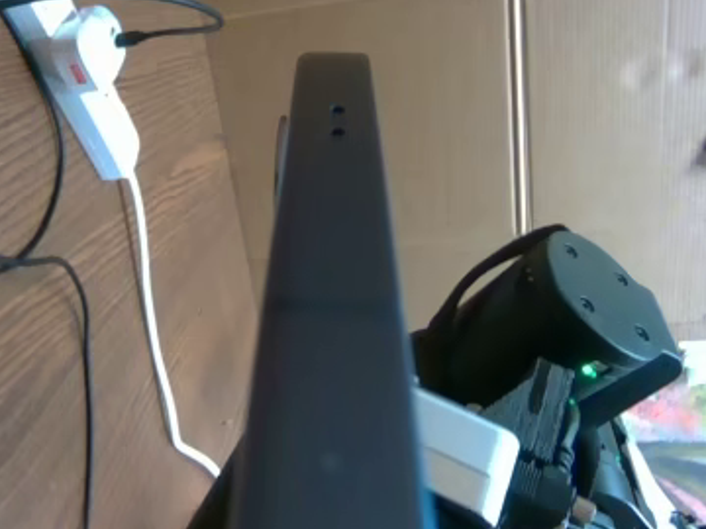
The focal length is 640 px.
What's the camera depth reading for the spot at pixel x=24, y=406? About 16.7in
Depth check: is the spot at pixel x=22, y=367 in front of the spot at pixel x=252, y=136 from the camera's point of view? Yes
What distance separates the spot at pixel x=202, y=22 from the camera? About 35.8in
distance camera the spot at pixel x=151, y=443 About 24.6in
